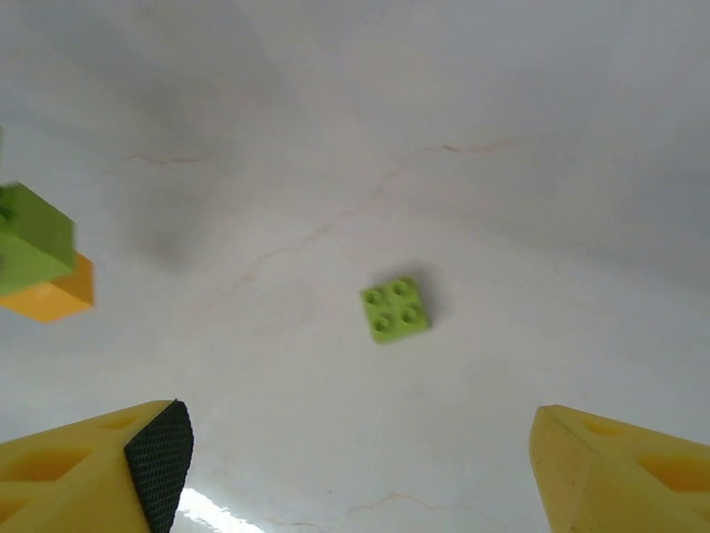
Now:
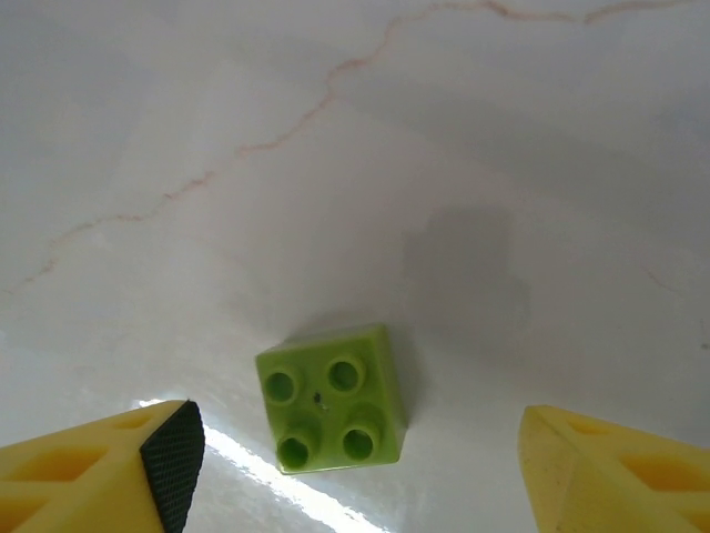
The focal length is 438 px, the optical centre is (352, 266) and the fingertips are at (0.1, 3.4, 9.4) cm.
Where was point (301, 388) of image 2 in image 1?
[381, 297]
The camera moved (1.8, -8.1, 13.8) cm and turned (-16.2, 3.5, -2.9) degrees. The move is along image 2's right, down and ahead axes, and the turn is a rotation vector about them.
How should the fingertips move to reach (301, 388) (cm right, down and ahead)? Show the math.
In image 1: (381, 297)
Lens distortion: small
With the camera's turn undone = (381, 297) rotated by (16.2, -3.5, 2.9) degrees = (356, 173)
Parallax in y = 173 - 388 = -215 px
Pixels from centre = 173 - 266 = -93 px
Depth = (focal length · move down - pixels from centre · move ahead) / parallax = (438 · (-8.1) - (-93) · 13.8) / (-215) = (-3547.8 - (-1283.4)) / (-215) = -2264.4 / (-215) = 10.5 cm
Right of the camera = (x - centre x) · depth / focal length = (301 - 352) · 10.5 / 438 = -1.2 cm
Down from the camera = (y - centre y) · depth / focal length = (388 - 266) · 10.5 / 438 = 2.9 cm
Offset = (right, down, depth) - fingertips = (-1.2, 2.9, 10.5) - (0.1, 3.4, 9.4) = (-1.3, -0.5, 1.1) cm
Between the fingers? maybe
